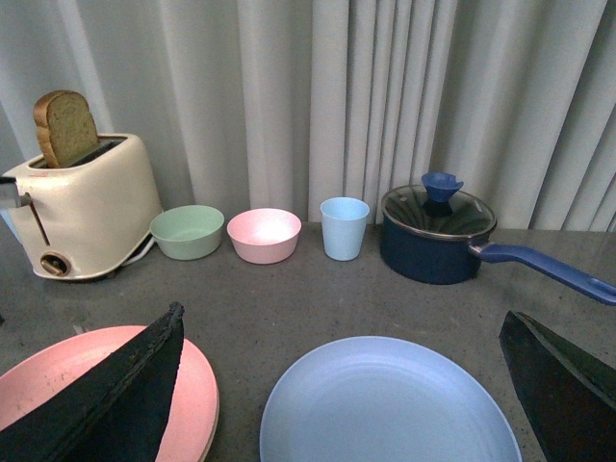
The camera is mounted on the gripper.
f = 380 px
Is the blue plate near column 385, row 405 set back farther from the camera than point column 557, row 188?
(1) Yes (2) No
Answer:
(2) No
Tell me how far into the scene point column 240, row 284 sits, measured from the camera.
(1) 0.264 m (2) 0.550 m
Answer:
(2) 0.550 m
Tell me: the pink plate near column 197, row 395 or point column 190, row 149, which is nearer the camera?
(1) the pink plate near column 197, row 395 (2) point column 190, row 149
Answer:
(1) the pink plate near column 197, row 395
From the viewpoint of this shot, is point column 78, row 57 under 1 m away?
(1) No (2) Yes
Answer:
(2) Yes
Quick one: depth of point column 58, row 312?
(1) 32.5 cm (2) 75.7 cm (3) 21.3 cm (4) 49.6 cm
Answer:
(4) 49.6 cm
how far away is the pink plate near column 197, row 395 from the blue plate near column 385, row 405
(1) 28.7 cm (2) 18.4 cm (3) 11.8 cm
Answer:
(2) 18.4 cm
